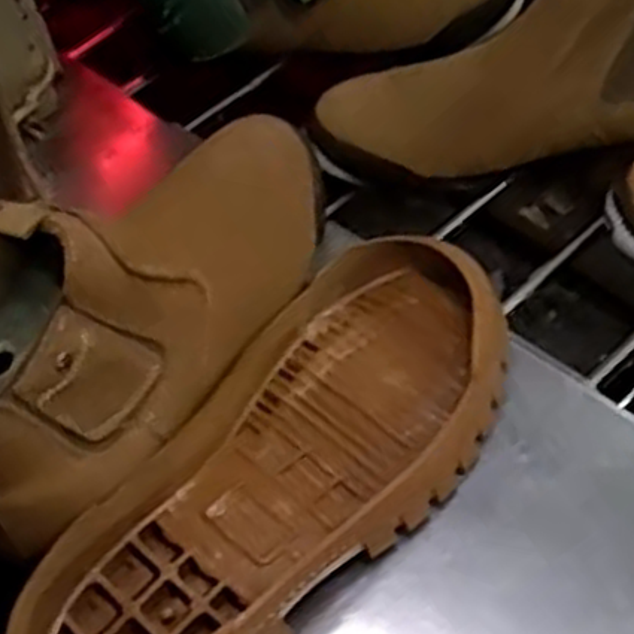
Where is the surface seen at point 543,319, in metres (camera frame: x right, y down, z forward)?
(0.195, 0.003, 0.894)

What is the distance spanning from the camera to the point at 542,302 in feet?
2.928

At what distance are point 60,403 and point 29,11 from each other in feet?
1.035

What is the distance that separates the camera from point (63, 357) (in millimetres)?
438

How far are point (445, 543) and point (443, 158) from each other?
0.853ft

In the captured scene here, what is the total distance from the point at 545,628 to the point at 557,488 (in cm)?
7.0

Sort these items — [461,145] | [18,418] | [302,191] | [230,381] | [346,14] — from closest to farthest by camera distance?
1. [18,418]
2. [230,381]
3. [302,191]
4. [461,145]
5. [346,14]

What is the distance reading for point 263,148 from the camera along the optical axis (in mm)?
578

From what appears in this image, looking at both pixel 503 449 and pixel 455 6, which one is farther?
pixel 455 6

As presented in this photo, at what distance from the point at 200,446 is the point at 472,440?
13.0 centimetres

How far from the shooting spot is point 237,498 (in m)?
0.490

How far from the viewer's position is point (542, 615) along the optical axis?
1.507 ft

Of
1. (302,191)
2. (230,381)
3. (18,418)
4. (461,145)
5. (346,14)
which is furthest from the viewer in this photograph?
(346,14)

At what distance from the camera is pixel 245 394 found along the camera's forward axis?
1.725 ft

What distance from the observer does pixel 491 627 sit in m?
0.459

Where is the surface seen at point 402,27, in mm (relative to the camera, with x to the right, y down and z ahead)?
(61, -206, 738)

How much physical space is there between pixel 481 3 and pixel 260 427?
0.382 m

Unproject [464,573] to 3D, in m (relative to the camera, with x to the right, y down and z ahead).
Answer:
(0.067, 0.117, 0.476)

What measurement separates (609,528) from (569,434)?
0.054 m

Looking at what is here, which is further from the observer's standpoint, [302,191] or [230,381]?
[302,191]

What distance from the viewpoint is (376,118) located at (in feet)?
2.151

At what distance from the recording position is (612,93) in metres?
0.622
